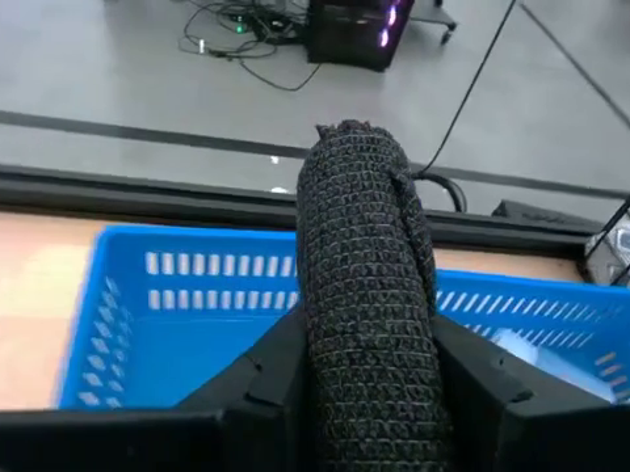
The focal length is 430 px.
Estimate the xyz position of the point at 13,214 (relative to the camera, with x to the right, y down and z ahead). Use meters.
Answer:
(-0.169, -0.012, 0.238)

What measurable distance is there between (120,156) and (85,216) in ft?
3.931

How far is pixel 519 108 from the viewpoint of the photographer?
6.666 ft

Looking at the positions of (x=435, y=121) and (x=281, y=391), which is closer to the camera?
(x=281, y=391)

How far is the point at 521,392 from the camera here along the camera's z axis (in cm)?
6.1

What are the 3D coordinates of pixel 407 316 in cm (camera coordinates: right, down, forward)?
(1.7, 1.5, 7.8)

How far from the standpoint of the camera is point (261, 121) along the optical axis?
1.581 m

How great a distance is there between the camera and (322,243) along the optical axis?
0.088 meters

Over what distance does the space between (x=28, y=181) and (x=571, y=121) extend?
7.804 ft

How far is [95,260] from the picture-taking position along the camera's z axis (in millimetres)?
171

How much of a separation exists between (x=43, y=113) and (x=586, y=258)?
1.564 meters

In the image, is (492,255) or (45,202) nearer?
(45,202)

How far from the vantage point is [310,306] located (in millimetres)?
85

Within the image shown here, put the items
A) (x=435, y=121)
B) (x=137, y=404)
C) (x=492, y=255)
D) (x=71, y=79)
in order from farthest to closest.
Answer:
(x=435, y=121) → (x=71, y=79) → (x=492, y=255) → (x=137, y=404)

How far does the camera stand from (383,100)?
6.073 feet

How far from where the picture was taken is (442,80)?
2.087m

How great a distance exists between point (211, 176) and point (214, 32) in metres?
0.925
